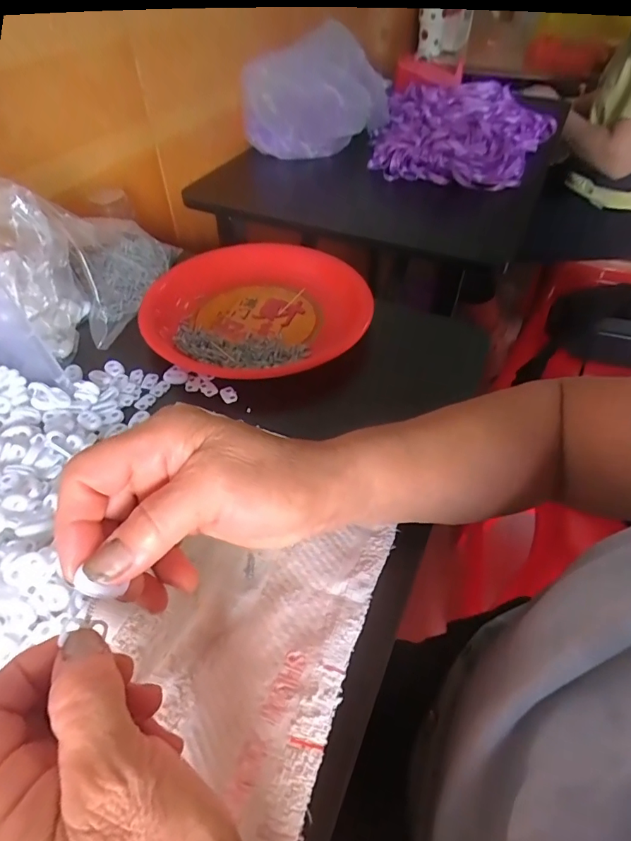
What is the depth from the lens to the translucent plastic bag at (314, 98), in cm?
72.4
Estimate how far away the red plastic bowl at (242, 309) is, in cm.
48.0
